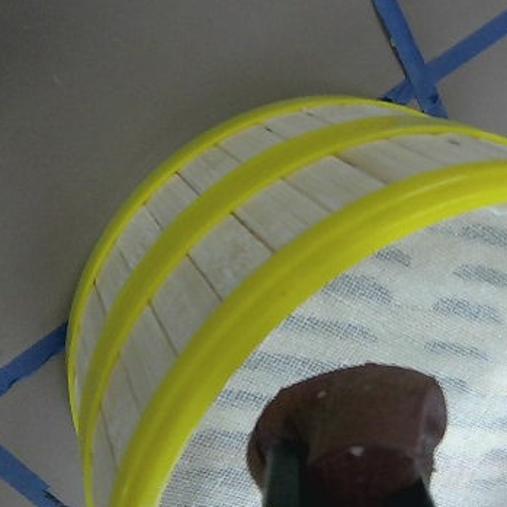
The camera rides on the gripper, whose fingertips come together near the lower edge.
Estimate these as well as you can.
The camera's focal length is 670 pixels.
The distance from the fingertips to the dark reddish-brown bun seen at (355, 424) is 2.4 cm.
